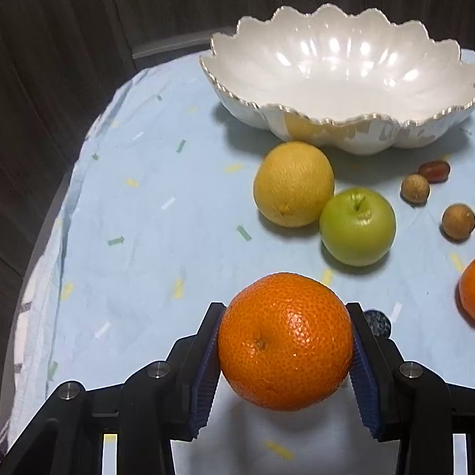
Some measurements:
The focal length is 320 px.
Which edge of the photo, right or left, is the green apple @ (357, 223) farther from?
left
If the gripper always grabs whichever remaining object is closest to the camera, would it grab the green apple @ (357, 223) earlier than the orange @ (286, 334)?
no
